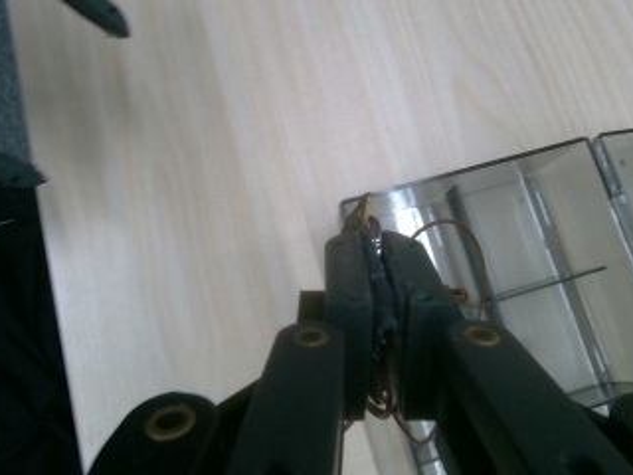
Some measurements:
Q: how far is the box seen at x=546, y=260 from the spot at pixel x=216, y=287 in real life
Give it in m. Answer in a sentence.
A: The box seen at x=546, y=260 lies at a distance from the spot at pixel x=216, y=287 of about 0.177 m.
Q: Between the spot at pixel x=2, y=137 and the spot at pixel x=485, y=80, what's the distance (m)? Reply in plain English.
A: Straight-line distance, the spot at pixel x=2, y=137 to the spot at pixel x=485, y=80: 1.018 m.
Q: How much extra distance from the camera does the spot at pixel x=2, y=137 have compared with the spot at pixel x=105, y=424 (m)? Answer in a sentence.
A: The camera's distance to the spot at pixel x=2, y=137 is greater than its distance to the spot at pixel x=105, y=424 by 0.701 m.
Q: What's the depth to the box seen at x=546, y=260 (m)? Answer in a sentence.
A: Measured from the camera, the box seen at x=546, y=260 is 0.227 m away.
Q: Looking at this photo, what's the depth of the spot at pixel x=507, y=88 (m)? Answer in a sentence.
A: Looking through the camera, the spot at pixel x=507, y=88 is about 0.247 m away.
Q: What is the distance between the camera and the spot at pixel x=408, y=224 (m)? Answer in a sentence.
A: In camera coordinates, the spot at pixel x=408, y=224 has a depth of 0.231 m.
